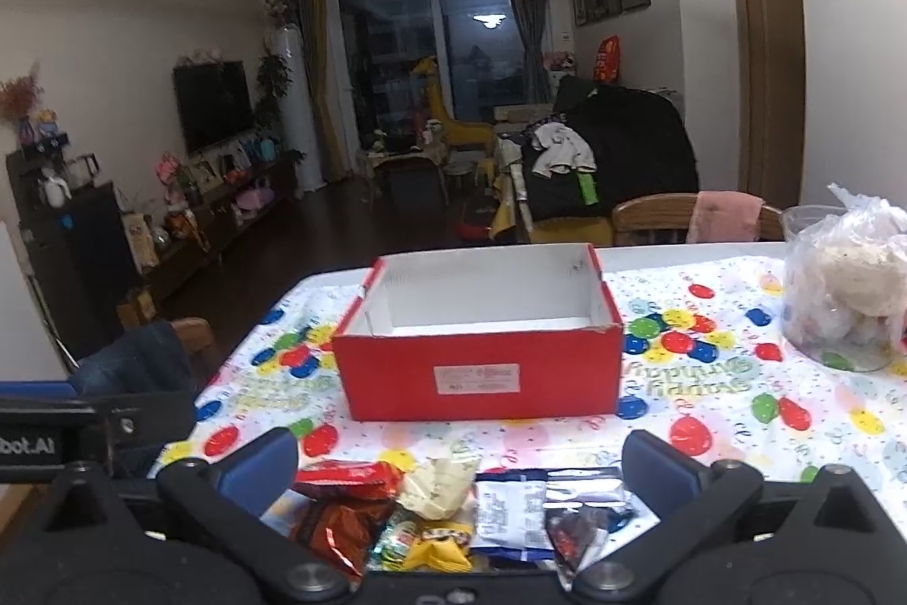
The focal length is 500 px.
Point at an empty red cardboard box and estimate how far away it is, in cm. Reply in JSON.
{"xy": [480, 375], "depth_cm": 48.0}
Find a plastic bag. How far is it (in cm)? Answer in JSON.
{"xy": [844, 288], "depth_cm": 46.5}
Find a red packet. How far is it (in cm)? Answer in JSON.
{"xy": [345, 479], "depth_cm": 36.3}
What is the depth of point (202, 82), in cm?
329.3
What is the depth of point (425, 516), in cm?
37.1
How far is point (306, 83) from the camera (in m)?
4.505
